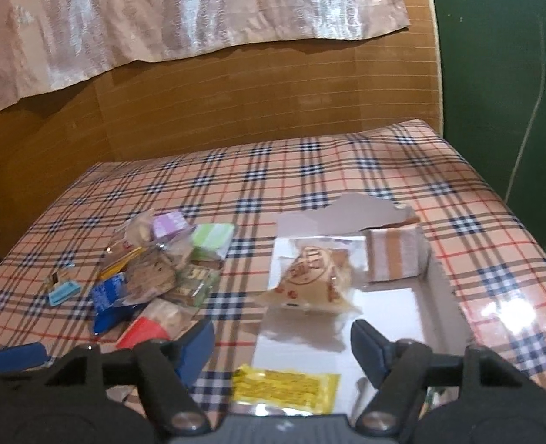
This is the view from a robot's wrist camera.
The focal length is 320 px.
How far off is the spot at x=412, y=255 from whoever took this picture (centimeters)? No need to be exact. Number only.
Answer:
32
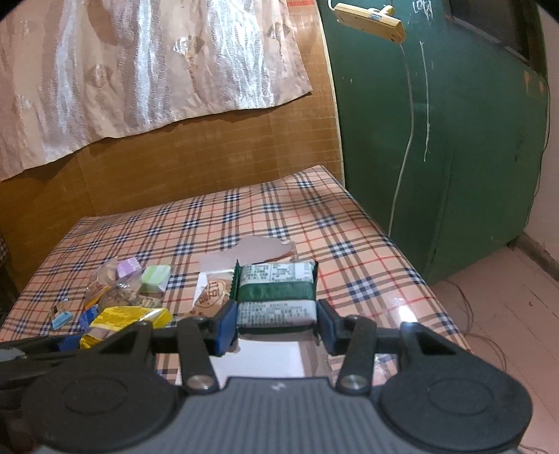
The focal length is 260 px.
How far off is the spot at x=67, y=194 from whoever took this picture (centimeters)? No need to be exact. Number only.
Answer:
77
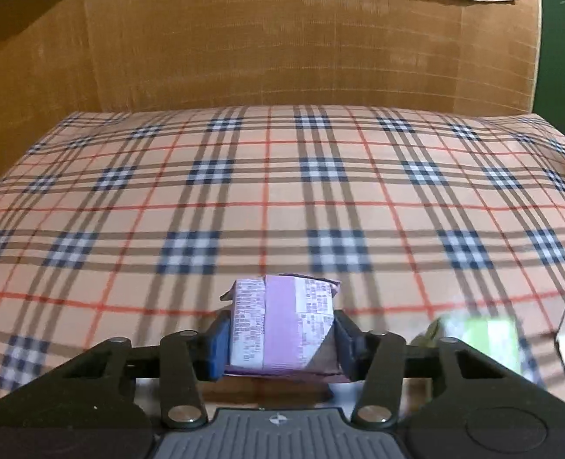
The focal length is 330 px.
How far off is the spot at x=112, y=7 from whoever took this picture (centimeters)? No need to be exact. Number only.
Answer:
41
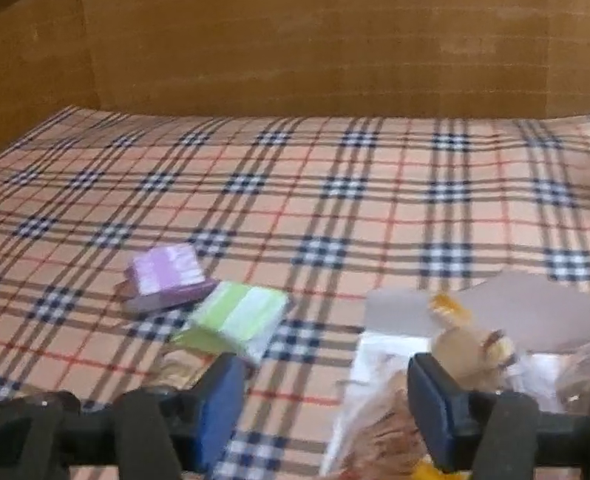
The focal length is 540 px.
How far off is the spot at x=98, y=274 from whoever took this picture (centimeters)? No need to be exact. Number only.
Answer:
46
